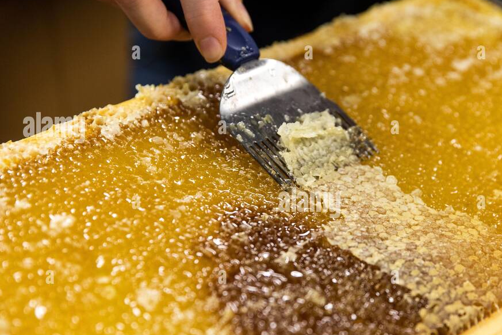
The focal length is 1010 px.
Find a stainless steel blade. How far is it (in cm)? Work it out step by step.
Pixel: (275, 107)
Edges: (222, 91), (375, 152)
Apparent size = √((375 - 222)² + (152 - 91)²) = 165 px
Physical size ≈ 9.3 cm
Distance = focal length × physical size / apparent size = 1010 × 9.3 / 165 = 56.9 cm
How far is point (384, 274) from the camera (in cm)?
51.4
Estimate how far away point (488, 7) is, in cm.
71.0
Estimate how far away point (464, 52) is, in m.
0.665
